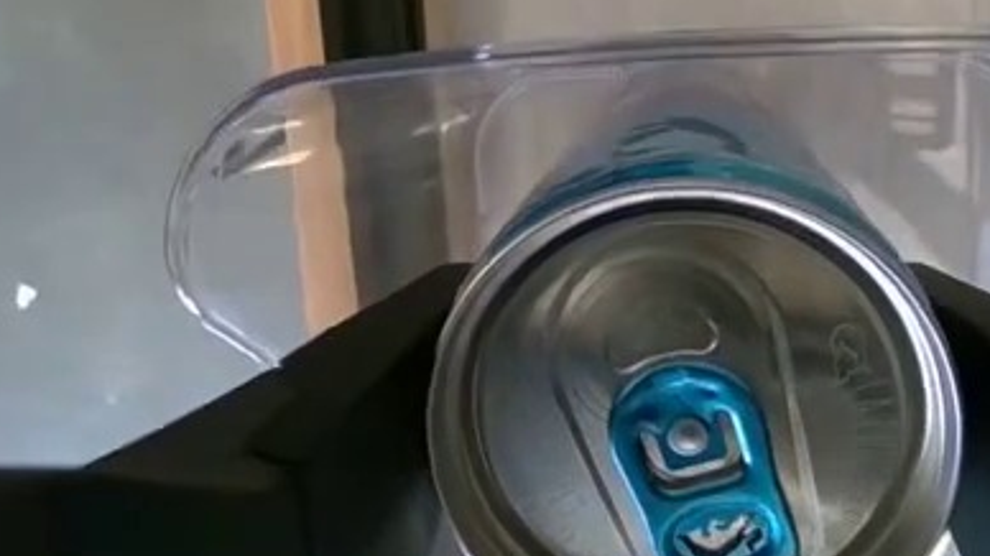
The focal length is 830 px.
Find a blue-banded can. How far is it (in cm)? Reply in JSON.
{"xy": [695, 409], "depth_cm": 7.4}
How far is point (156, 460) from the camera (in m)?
0.059
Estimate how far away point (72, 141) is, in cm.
23.2
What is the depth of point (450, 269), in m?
0.102
